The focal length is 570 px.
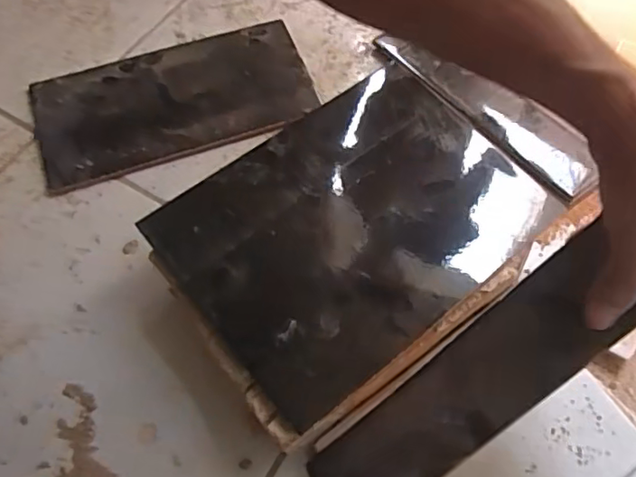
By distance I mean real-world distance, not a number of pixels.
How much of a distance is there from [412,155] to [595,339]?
0.237 m

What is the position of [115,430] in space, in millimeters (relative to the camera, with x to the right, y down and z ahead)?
(-172, 163, 497)

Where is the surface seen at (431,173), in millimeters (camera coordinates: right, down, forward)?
(103, -58, 511)

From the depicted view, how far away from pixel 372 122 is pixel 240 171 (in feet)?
0.432

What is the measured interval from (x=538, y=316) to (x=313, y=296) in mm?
174

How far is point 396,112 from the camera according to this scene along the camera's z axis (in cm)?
54.2

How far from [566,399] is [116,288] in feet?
1.375

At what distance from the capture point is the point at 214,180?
512 mm

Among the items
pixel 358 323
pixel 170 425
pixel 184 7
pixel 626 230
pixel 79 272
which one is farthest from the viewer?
pixel 184 7

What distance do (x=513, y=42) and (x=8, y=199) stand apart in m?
0.526

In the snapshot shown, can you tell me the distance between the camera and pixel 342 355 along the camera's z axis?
0.433m

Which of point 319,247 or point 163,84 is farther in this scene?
point 163,84

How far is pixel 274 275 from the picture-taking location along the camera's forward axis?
0.468 meters

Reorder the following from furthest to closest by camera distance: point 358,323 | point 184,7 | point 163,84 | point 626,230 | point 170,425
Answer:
point 184,7, point 163,84, point 170,425, point 358,323, point 626,230

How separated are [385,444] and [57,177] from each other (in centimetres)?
43.2

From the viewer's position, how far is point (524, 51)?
11.27 inches

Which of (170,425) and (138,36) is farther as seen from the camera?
(138,36)

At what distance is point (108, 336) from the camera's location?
1.761ft

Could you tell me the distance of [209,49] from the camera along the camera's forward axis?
68.8cm

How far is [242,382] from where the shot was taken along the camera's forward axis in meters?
0.438

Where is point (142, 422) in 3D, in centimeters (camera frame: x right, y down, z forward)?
(-15.0, 15.8, 50.0)

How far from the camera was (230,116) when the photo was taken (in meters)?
0.637

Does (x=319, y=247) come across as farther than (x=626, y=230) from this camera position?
Yes
